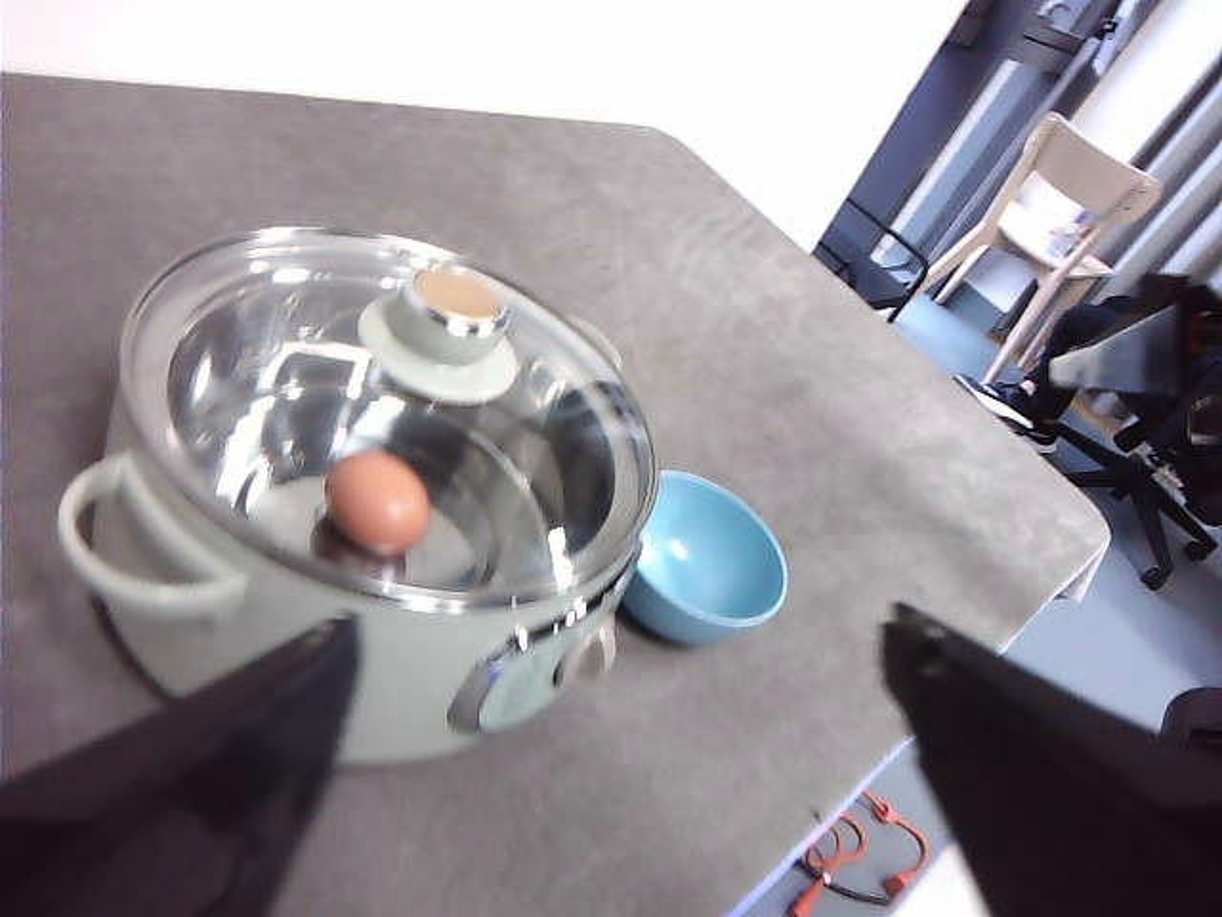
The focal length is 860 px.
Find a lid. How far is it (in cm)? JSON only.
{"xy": [291, 352], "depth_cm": 43.7}
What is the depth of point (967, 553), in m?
0.75
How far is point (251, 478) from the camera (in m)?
0.42
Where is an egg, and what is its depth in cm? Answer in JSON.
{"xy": [375, 491], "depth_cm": 40.9}
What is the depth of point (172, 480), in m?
0.31
